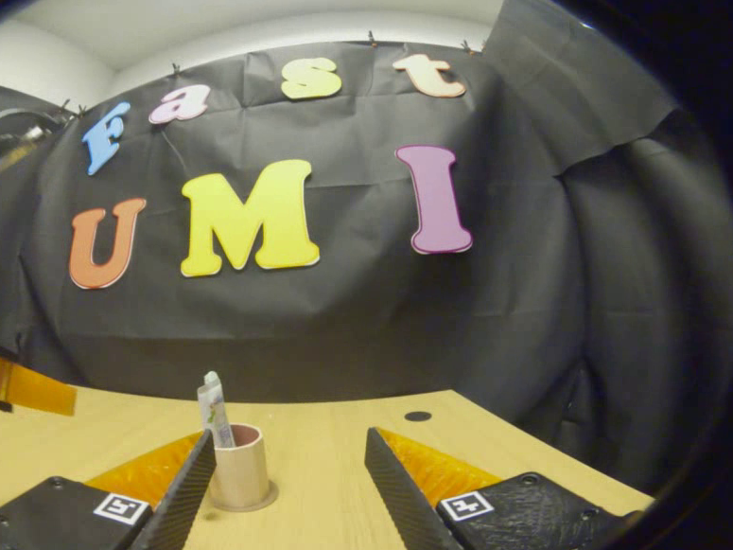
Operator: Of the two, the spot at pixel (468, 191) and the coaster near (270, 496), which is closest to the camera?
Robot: The coaster near (270, 496).
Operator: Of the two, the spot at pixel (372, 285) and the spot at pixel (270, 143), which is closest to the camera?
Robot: The spot at pixel (372, 285).
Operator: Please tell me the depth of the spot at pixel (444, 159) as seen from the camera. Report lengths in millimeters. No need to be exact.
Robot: 705 mm.
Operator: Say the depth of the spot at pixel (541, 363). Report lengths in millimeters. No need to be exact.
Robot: 658 mm.
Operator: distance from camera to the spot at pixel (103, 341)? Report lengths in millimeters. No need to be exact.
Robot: 601 mm.
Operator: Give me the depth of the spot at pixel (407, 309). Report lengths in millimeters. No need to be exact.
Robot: 673 mm.
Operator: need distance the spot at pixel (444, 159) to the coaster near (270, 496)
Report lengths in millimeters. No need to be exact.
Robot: 837 mm.
